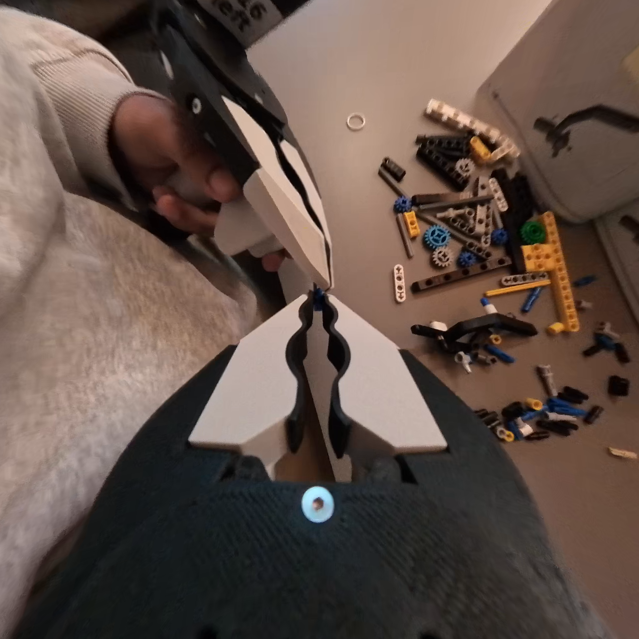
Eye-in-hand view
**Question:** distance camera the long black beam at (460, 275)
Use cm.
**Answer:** 22.0cm

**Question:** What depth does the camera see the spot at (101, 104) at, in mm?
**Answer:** 155mm

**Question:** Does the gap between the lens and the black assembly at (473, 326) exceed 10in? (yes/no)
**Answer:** No

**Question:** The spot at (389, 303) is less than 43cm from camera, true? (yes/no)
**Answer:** Yes

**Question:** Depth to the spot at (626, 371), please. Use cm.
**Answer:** 21.9cm

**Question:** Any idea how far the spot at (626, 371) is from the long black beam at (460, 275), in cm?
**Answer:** 15.7cm

